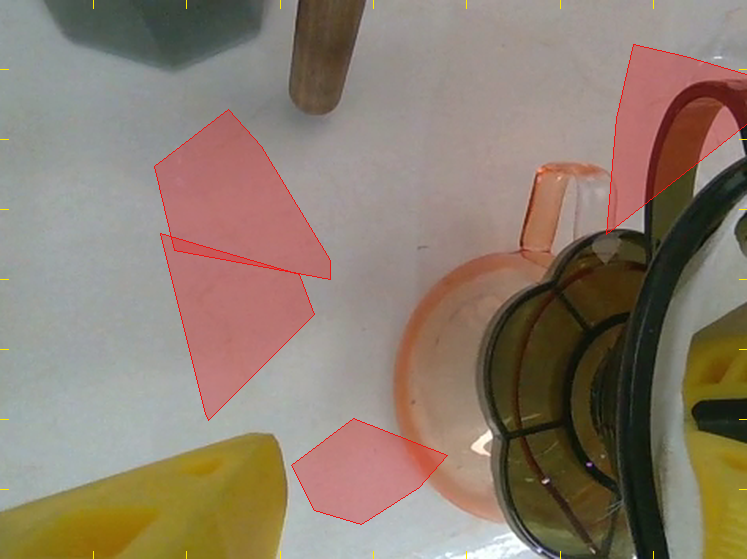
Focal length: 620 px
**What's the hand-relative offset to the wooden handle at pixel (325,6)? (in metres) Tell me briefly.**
Shift 0.041 m left, 0.053 m up and 0.118 m forward.

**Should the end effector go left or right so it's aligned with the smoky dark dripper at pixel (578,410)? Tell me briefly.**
Going by the photo, right.

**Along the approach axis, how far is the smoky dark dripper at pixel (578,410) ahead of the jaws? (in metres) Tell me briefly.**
That'd be 0.061 m.

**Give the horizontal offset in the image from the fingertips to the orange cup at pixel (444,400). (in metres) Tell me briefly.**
From here, 0.009 m left.

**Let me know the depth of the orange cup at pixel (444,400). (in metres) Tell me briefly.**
About 0.245 m from the camera.

